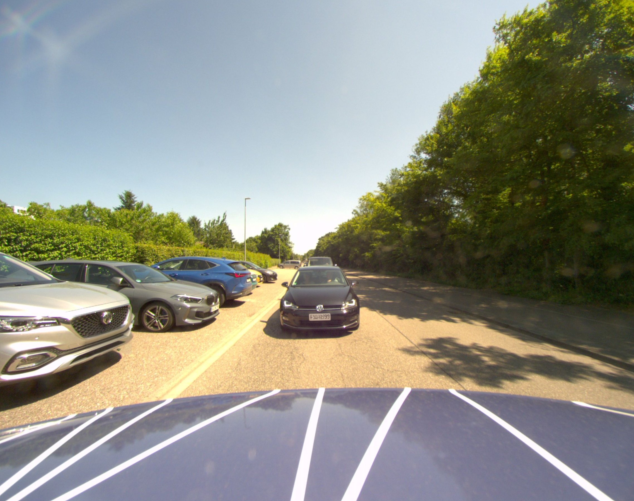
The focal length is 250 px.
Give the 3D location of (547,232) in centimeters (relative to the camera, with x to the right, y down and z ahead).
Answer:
(893, -68, 963)

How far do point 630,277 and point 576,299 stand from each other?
204cm

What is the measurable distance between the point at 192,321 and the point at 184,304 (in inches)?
16.4

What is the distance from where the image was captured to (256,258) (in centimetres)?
3693

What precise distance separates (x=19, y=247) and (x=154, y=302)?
5.46m

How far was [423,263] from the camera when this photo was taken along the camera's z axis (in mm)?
24702

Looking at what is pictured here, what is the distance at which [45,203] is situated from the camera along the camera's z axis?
31562 mm

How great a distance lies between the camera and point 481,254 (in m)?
16.0

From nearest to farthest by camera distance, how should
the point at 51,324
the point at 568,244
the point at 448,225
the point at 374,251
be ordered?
the point at 51,324, the point at 568,244, the point at 448,225, the point at 374,251

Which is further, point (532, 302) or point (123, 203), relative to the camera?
point (123, 203)

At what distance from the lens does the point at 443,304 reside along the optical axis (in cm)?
1037

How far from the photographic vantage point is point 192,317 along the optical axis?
538 cm

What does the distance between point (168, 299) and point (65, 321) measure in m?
2.39

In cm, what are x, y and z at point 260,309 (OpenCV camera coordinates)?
(-197, 210, 892)

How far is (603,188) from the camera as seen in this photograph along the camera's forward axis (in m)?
7.63

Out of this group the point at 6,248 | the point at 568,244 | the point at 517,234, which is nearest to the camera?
the point at 6,248

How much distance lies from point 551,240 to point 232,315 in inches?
556

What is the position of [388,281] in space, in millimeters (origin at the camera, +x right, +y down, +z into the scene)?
(6139, 2708, 21511)

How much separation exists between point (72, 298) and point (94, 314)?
798 millimetres

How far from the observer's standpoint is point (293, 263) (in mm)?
50654

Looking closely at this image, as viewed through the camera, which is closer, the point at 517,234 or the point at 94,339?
the point at 94,339

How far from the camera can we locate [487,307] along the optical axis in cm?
953

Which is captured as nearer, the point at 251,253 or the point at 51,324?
the point at 51,324
